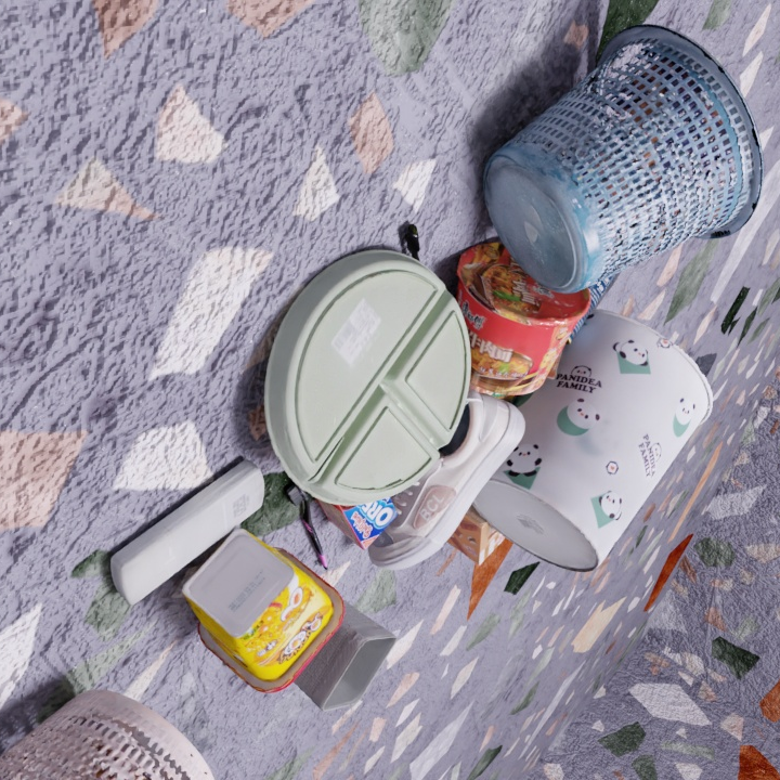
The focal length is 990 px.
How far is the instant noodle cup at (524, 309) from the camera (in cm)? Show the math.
Endpoints: (498, 240), (498, 397)
Physical span ≈ 16.1 cm
Span in pixels = 397 - 240 = 157 px
Depth = focal length × physical span / span in pixels = 990 × 16.1 / 157 = 101.5 cm
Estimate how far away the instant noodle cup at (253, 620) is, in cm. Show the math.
Endpoints: (202, 562), (313, 659)
Physical span ≈ 13.4 cm
Span in pixels = √((313 - 202)² + (659 - 562)²) = 147 px
Depth = focal length × physical span / span in pixels = 990 × 13.4 / 147 = 90.2 cm
